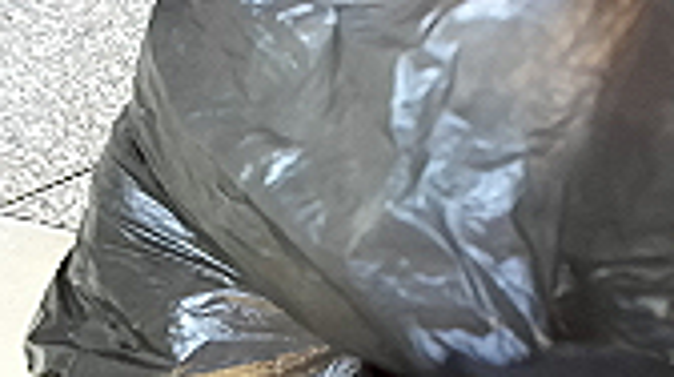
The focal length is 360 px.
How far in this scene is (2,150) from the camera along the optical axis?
596 millimetres

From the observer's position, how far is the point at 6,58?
23.87 inches

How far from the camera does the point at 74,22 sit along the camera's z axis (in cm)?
65.2

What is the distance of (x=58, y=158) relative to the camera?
0.628m

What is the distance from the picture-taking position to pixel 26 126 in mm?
612

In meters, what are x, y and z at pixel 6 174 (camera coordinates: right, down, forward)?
(-0.543, -0.023, 0.596)

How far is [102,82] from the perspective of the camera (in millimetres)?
665

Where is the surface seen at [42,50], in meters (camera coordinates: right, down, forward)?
(-0.510, -0.240, 0.628)

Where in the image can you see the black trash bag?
(302, 182)

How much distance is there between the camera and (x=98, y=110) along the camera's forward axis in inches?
25.93

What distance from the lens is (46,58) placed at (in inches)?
24.83
